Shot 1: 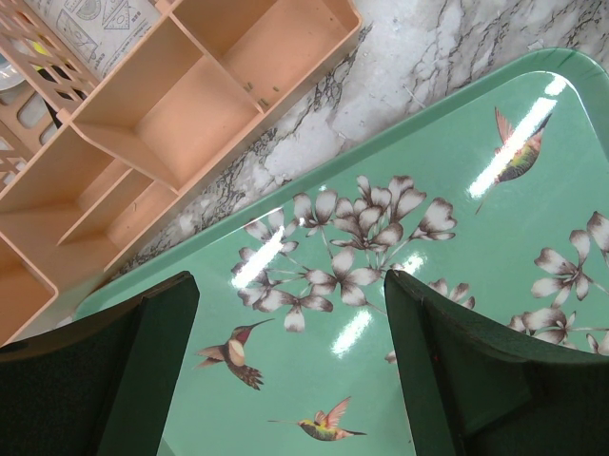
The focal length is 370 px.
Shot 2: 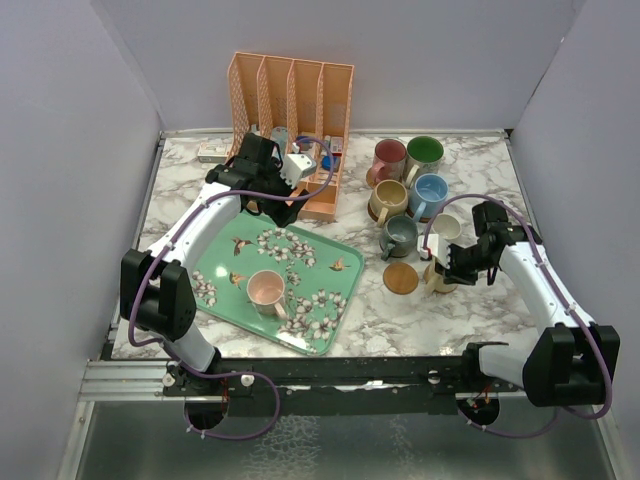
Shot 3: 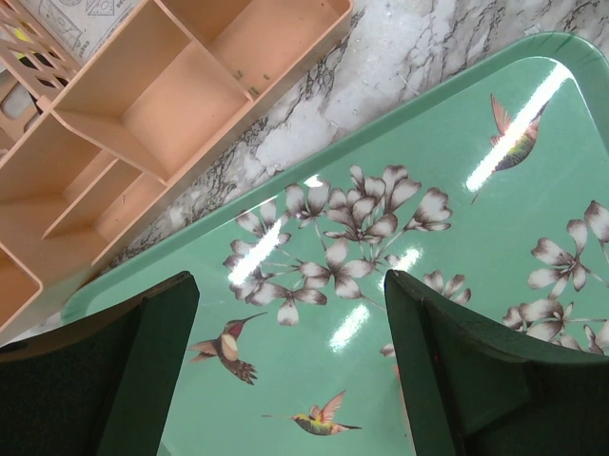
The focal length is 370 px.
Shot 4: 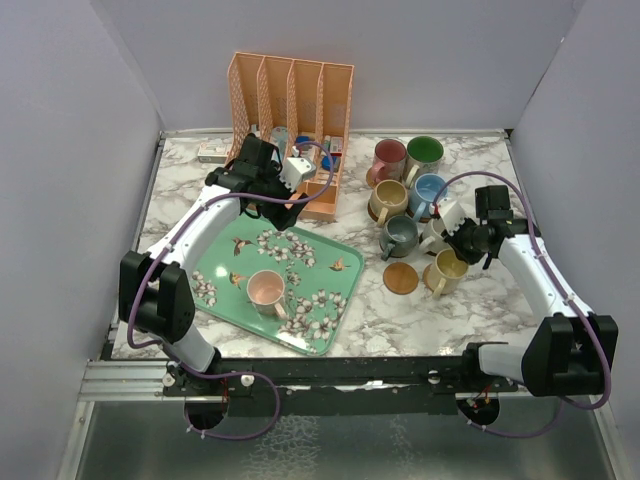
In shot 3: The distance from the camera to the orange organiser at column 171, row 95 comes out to 25.0 centimetres.
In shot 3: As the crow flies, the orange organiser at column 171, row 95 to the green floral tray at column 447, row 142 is 19.4 centimetres.
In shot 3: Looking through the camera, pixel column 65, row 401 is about 6.9 centimetres away.
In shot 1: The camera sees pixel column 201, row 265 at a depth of 30.1 centimetres.
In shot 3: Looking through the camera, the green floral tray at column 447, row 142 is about 26.5 centimetres away.
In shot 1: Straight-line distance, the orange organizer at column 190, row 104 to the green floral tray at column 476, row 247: 23.3 centimetres.
